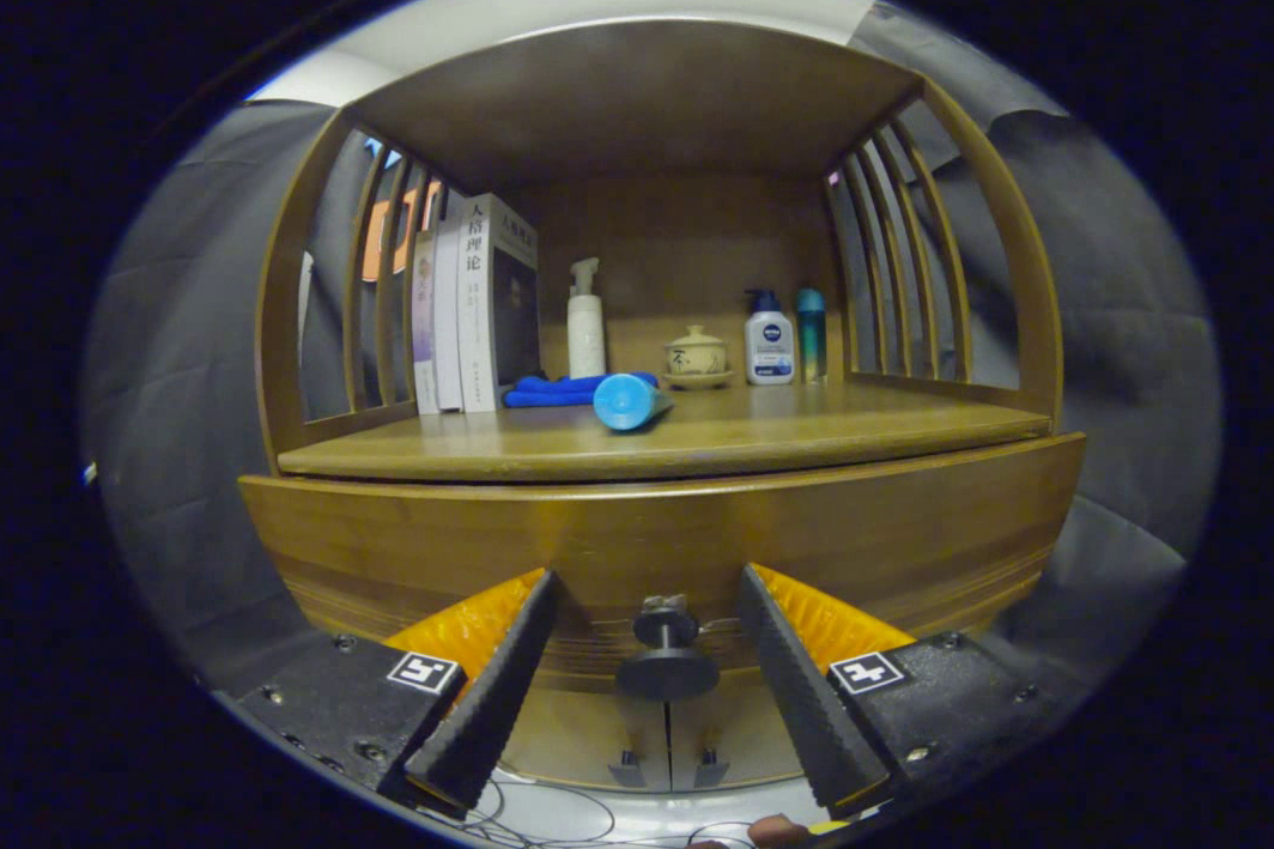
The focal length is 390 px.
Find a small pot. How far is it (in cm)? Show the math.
Position in the image: (696, 353)
Endpoints: (665, 351), (725, 348)
Span in the image = √((725 − 665)² + (351 − 348)²) = 60 px
Physical span ≈ 7.1 cm
Distance from the camera = focal length × physical span ÷ span in the image = 390 × 7.1 ÷ 60 = 46.1 cm
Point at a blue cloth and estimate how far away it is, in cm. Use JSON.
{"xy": [568, 392], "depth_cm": 37.3}
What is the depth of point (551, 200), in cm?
45.1
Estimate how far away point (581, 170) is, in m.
0.41
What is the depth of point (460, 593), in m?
0.14
